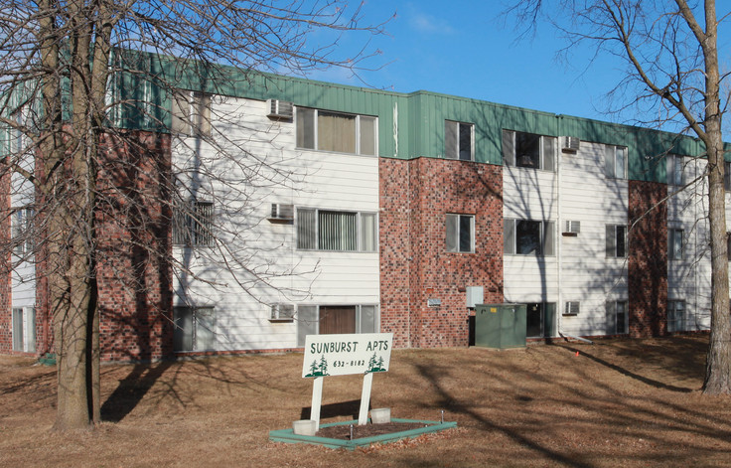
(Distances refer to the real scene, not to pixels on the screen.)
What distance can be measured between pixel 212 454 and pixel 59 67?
505 centimetres

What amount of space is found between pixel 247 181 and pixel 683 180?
23.8 meters

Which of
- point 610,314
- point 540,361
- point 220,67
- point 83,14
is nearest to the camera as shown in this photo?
point 83,14

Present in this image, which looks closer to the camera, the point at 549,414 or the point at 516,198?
the point at 549,414

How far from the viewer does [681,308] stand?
102ft

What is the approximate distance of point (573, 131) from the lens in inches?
1107

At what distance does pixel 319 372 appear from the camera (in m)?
11.8

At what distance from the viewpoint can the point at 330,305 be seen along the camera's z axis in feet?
76.7

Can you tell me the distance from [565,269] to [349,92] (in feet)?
32.0

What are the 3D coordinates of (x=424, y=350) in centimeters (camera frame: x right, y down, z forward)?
(166, 324, 2393)

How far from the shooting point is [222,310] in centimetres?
2174

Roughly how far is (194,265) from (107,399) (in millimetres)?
5912

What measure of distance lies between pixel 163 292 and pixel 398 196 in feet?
23.8

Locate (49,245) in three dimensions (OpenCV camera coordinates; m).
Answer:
(-4.32, 0.16, 12.01)

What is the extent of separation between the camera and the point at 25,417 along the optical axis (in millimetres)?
13806

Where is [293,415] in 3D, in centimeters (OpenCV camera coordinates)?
(-118, 300, 1435)

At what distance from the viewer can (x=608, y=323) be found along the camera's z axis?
2910cm

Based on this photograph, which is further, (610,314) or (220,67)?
(610,314)

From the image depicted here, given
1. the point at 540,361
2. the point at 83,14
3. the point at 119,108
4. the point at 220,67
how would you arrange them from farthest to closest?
the point at 540,361
the point at 119,108
the point at 220,67
the point at 83,14

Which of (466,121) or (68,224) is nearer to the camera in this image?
(68,224)

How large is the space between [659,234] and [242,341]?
16.4 meters

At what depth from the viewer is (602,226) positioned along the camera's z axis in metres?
28.9

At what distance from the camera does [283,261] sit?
73.7ft
